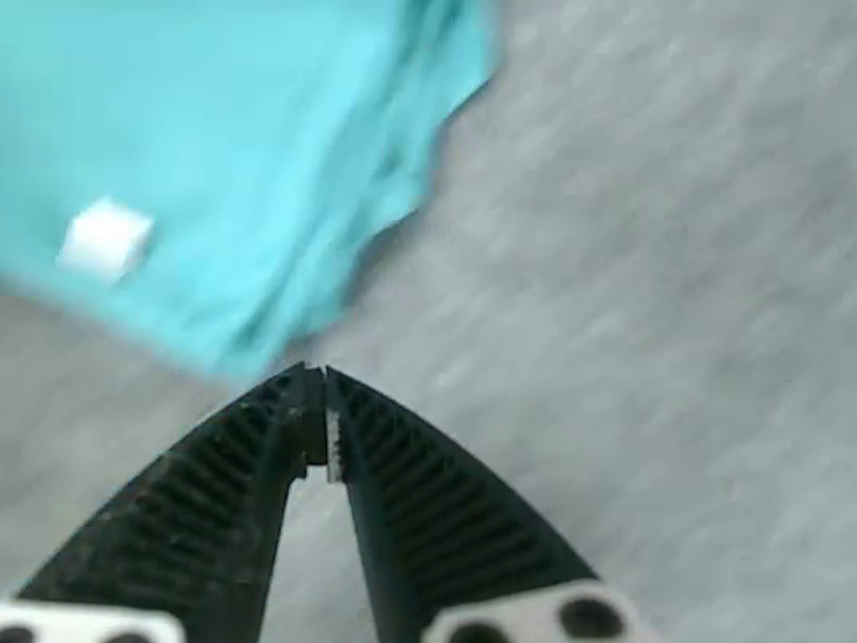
Input: Does the white tag surpass 0.04 m in width? Return JSON.
Output: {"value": false}
Input: In three-dimensional space, how far apart are the teal shirt at (160, 88) and the white tag at (106, 238) in meters? A rough figure will do. Return JSON.
Output: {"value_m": 0.05}
